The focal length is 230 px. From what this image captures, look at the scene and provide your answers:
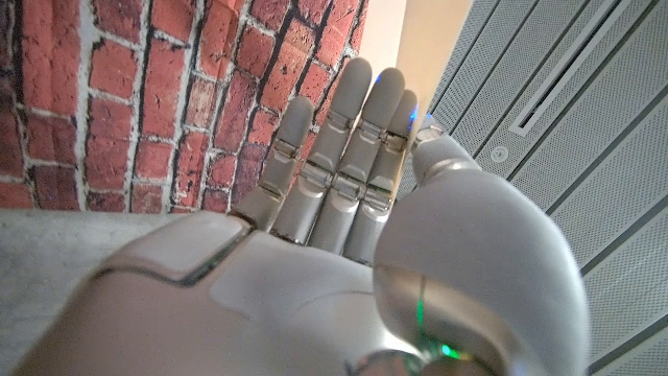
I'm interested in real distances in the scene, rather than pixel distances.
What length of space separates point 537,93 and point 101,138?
150.2cm

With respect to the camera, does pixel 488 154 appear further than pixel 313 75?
Yes

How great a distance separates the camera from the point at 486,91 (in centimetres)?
119.8

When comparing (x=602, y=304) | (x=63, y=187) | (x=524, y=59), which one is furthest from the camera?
(x=524, y=59)

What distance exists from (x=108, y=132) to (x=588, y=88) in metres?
1.53

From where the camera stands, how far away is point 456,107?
1.31 m

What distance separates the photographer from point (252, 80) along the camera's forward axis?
1.681 ft

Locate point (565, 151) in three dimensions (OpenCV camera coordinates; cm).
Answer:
(92.0, -16.5, 94.2)

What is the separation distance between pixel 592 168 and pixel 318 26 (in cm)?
110.1

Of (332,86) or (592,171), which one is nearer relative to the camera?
(332,86)

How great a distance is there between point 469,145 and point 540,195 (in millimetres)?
385

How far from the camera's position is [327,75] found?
1.759 ft

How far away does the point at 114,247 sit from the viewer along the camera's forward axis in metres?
0.54

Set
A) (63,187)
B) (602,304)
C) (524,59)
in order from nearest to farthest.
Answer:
(63,187), (602,304), (524,59)

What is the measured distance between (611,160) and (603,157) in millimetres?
22

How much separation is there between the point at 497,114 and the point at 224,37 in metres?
1.23

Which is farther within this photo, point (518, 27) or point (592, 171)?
point (518, 27)

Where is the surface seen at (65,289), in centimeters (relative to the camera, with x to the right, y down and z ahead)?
(-51.9, 16.5, 44.2)

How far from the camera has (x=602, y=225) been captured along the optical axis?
83.7 cm

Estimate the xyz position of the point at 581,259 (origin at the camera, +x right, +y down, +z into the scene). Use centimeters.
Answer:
(90.7, 21.8, 86.5)

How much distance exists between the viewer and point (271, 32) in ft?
1.50

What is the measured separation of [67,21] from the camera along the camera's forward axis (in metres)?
0.36

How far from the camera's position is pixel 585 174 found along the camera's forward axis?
0.89 metres
